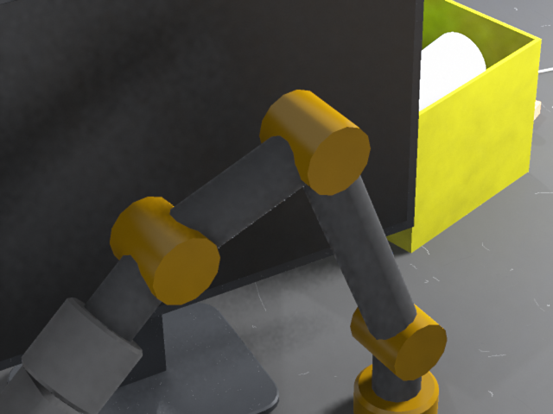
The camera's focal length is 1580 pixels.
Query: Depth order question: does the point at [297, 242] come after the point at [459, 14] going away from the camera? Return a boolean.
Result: false
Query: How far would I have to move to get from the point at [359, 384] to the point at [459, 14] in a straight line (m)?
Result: 0.5
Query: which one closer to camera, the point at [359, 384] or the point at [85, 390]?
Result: point at [85, 390]
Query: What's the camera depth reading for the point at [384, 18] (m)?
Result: 1.4
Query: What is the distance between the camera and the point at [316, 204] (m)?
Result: 1.2
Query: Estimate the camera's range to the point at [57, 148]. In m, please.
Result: 1.3
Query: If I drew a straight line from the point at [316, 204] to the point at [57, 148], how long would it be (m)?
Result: 0.2
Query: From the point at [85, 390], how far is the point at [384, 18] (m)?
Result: 0.4
